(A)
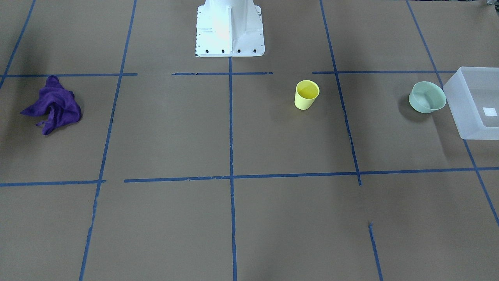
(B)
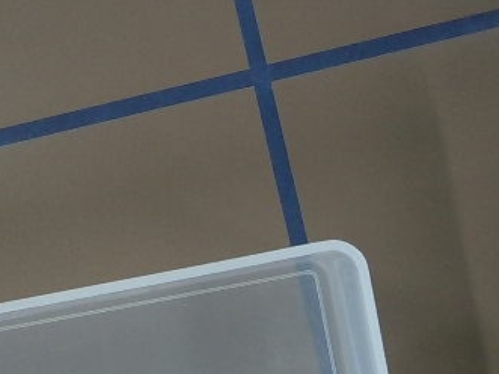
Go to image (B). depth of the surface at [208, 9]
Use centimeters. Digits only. 40.3
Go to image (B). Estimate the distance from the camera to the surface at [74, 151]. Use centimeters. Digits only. 39.9
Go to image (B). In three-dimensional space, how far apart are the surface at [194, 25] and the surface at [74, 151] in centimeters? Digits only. 9.9
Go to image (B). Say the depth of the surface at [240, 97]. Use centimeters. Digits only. 39.8
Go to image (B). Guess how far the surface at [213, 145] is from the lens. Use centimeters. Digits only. 39.6
